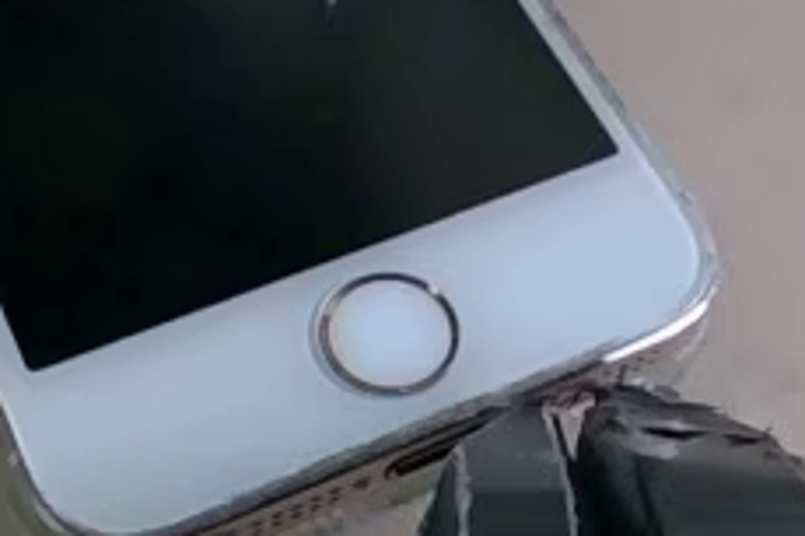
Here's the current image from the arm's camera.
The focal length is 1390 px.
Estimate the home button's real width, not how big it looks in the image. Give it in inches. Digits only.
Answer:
0.4
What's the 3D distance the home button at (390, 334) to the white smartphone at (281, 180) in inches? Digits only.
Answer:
0.7
